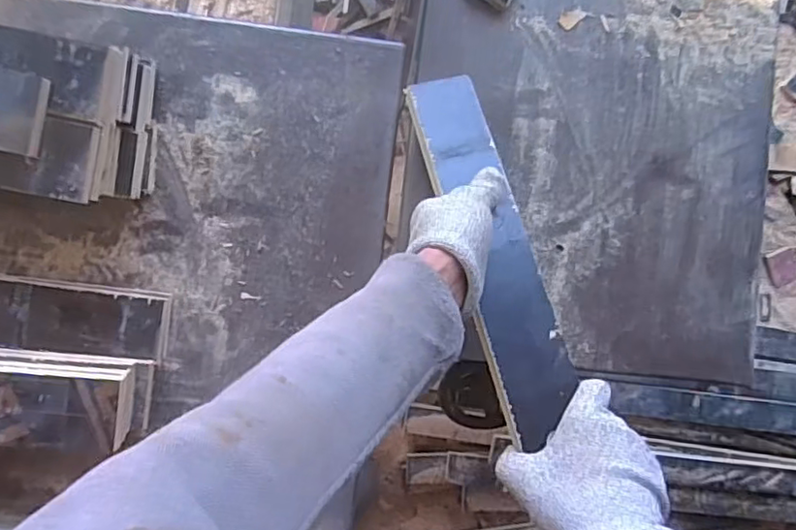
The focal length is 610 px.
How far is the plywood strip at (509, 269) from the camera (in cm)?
52.9
